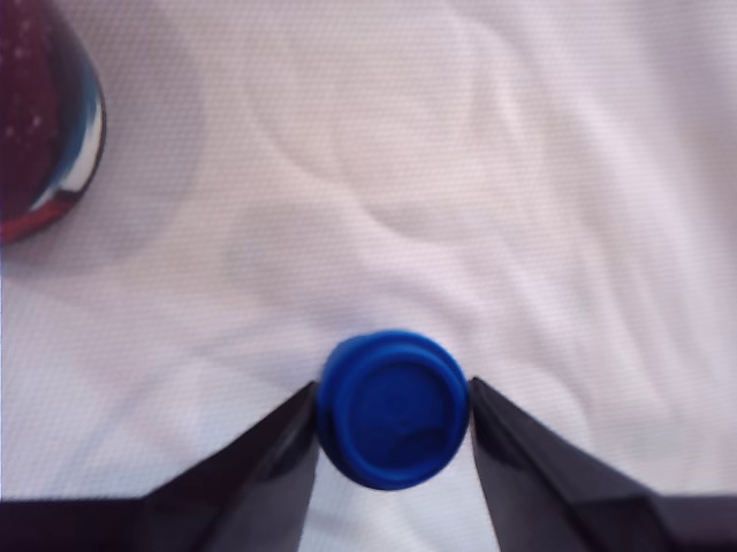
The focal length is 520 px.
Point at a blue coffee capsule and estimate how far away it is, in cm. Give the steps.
Location: (392, 408)
Edge pixels: (392, 330), (392, 490)
Size in the image = 490 − 330 = 160 px
Actual size ≈ 3.3 cm
Distance from the camera = focal length × actual size / size in the image = 520 × 3.3 / 160 = 10.7 cm
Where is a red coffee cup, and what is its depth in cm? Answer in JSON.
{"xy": [44, 114], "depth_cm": 9.9}
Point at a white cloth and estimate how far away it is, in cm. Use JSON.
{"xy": [484, 171], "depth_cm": 17.7}
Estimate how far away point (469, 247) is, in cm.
17.8
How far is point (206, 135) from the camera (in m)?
0.156
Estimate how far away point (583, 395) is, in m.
0.193
